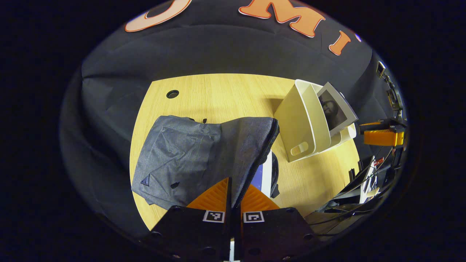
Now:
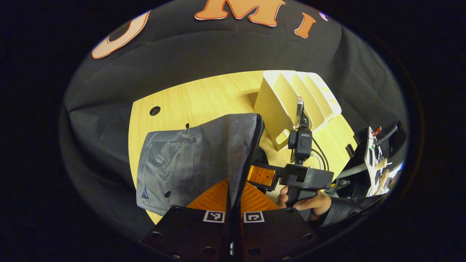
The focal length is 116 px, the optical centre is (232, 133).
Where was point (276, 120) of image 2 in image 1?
[297, 131]
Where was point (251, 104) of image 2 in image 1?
[272, 109]
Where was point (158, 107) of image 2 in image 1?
[176, 91]
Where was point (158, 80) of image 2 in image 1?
[183, 65]
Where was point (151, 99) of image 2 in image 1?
[171, 82]
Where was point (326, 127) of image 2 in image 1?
[337, 148]
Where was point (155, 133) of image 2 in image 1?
[169, 118]
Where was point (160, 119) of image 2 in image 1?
[176, 103]
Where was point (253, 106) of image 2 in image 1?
[274, 112]
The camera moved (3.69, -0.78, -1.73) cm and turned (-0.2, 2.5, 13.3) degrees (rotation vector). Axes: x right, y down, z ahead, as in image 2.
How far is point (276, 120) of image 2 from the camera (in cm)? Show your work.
Match in image 1: (297, 131)
Lens distortion: too large to triangulate
Depth ≈ 34.9 cm
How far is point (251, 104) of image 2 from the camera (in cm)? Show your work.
Match in image 1: (272, 109)
Lens distortion: too large to triangulate
Depth ≈ 49.2 cm
